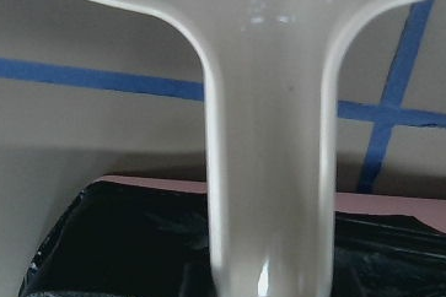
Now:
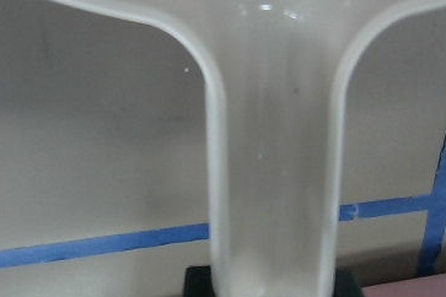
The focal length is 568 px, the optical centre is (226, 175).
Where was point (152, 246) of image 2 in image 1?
[129, 92]
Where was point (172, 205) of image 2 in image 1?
[154, 54]
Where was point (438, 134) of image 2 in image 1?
[390, 45]
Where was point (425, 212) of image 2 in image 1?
[371, 125]
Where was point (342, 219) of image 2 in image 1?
hidden
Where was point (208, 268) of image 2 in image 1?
on the gripper
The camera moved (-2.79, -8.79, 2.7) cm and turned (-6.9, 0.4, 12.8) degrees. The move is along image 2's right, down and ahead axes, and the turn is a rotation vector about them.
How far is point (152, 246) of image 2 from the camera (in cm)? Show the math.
Match in image 1: (129, 92)
Lens distortion: small
With the camera's turn undone = (129, 92) rotated by (6.9, -0.4, -12.8) degrees = (99, 46)
Shift in y = 46 - 246 = -200 px
Pixels from centre = 46 - 175 = -129 px
Depth = (focal length * move down - pixels from centre * move ahead) / shift = (568 * (-8.79) - (-129) * 2.7) / (-200) = (-4992.72 - (-348.3)) / (-200) = -4644.42 / (-200) = 23.2 cm
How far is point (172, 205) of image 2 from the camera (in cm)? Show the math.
Match in image 1: (154, 54)
Lens distortion: small
With the camera's turn undone = (154, 54) rotated by (6.9, -0.4, -12.8) degrees = (114, 1)
Shift in y = 1 - 205 = -204 px
Pixels from centre = 1 - 175 = -174 px
Depth = (focal length * move down - pixels from centre * move ahead) / shift = (568 * (-8.79) - (-174) * 2.7) / (-204) = (-4992.72 - (-469.8)) / (-204) = -4522.92 / (-204) = 22.2 cm
